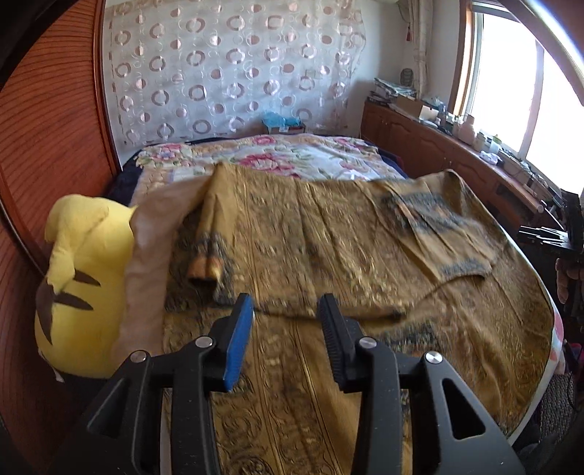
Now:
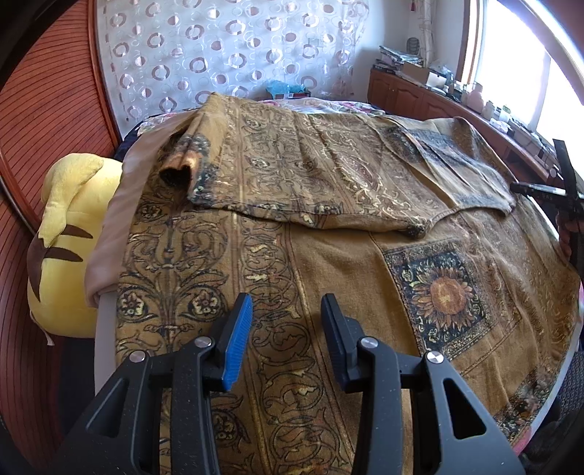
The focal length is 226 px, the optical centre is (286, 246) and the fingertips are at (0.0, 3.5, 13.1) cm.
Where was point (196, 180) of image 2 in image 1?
[219, 283]
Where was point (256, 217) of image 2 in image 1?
[270, 313]
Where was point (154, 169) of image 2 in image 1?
[173, 255]
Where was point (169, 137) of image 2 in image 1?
[183, 214]
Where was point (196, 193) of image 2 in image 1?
[219, 292]
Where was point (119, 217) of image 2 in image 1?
[144, 298]
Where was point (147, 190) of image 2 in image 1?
[171, 280]
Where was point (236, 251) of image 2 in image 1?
[256, 342]
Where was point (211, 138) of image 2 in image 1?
[226, 231]
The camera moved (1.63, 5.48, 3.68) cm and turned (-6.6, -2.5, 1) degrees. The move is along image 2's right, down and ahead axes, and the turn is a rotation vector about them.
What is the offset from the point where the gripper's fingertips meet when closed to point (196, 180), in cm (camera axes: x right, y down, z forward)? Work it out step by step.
In image 1: (219, 283)
Lens distortion: too large to triangulate
Estimated depth ~ 14.1 cm
Right of the camera ~ -6.1 cm
Down from the camera ~ -4.5 cm
From the fingertips = (right, down, depth) - fingertips = (-6.1, -4.5, 14.1) - (0.0, 3.5, 13.1) = (-6.1, -8.0, 1.0) cm
Is that point where the fingertips would close? no
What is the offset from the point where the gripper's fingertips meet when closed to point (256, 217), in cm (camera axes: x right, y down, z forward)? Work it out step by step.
In image 1: (270, 313)
Lens distortion: small
Corrected for the turn = (270, 313) rotated by (6.6, 2.5, -1) degrees = (281, 286)
Shift in y = 286 - 217 = 69 px
Pixels from centre = 286 - 246 = 40 px
Depth = (focal length * move down - pixels from centre * move ahead) / shift = (226 * 5.48 - 40 * 3.68) / 69 = (1238.48 - 147.2) / 69 = 1091.28 / 69 = 15.8 cm
Right of the camera = (x - centre x) * depth / focal length = (256 - 286) * 15.8 / 226 = -2.1 cm
Down from the camera = (y - centre y) * depth / focal length = (217 - 246) * 15.8 / 226 = -2.0 cm
From the fingertips = (right, down, depth) - fingertips = (-2.1, -2.0, 15.8) - (0.0, 3.5, 13.1) = (-2.1, -5.5, 2.7) cm
Is that point where the fingertips would close? no
